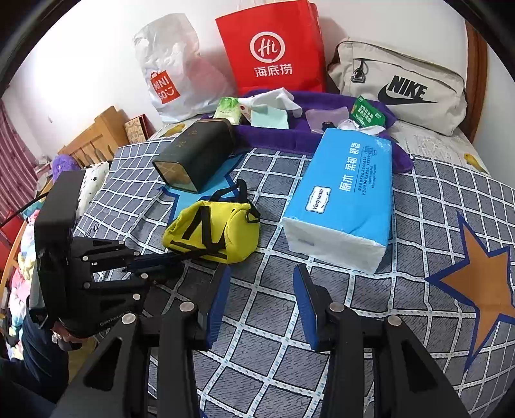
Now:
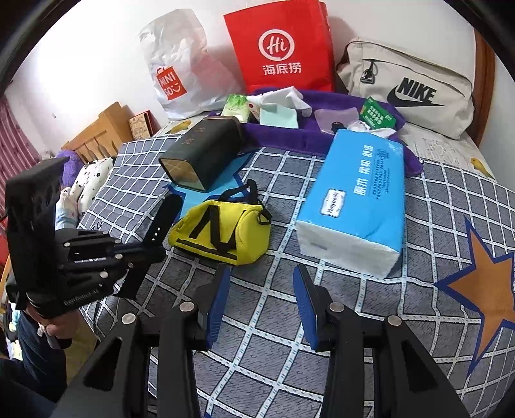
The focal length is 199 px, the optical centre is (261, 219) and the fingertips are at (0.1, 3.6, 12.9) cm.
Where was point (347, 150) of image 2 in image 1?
[334, 148]
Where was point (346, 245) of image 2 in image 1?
[335, 242]
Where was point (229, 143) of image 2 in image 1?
[221, 145]
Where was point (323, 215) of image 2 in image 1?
[309, 211]
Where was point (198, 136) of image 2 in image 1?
[190, 139]
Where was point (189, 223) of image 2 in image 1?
[181, 225]
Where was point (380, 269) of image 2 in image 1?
[368, 265]
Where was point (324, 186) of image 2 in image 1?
[310, 183]
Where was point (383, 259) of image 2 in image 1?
[370, 253]
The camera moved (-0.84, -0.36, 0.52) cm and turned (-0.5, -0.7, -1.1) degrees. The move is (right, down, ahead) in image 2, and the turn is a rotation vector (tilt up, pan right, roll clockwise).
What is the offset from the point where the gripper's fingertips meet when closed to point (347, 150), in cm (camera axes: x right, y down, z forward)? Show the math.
In image 1: (334, 148)
Lens distortion: too large to triangulate
Depth by eye: about 18.7 cm
Right of the camera: about 9.1 cm
Down from the camera: about -7.2 cm
From the fingertips = (right, down, depth) - fingertips = (9.1, -7.2, 18.7) - (0.1, 3.6, 12.9) = (9.0, -10.8, 5.8) cm
If I closed now, would that point be between the fingertips? no
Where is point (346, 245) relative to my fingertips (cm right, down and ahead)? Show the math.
In image 1: (335, 242)
Lens distortion: too large to triangulate
Depth by eye: about 14.5 cm
Right of the camera: about 6.6 cm
Down from the camera: about 2.1 cm
From the fingertips = (right, down, depth) - fingertips = (6.6, 2.1, 14.5) - (0.1, 3.6, 12.9) = (6.5, -1.5, 1.6) cm
If I closed now, would that point be between the fingertips? no
